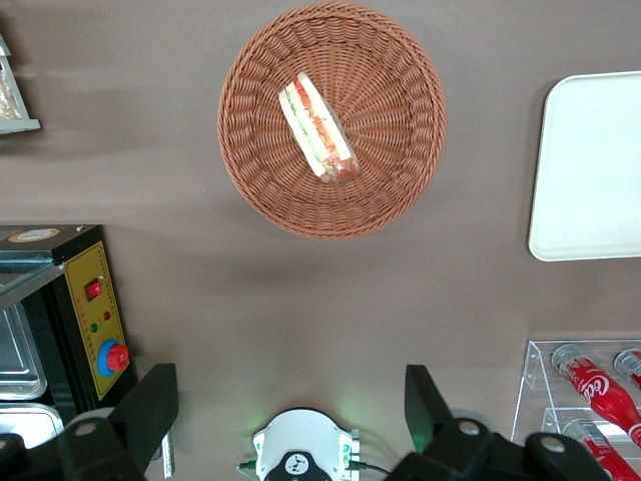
L/R of the round reddish-brown wicker basket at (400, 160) w.r.t. gripper - Right.
jaws-to-sandwich translation - Right 0.4 inches; up 5.4 inches; forward 12.5 inches.
end effector approach offset of the round reddish-brown wicker basket - 15.9 inches.
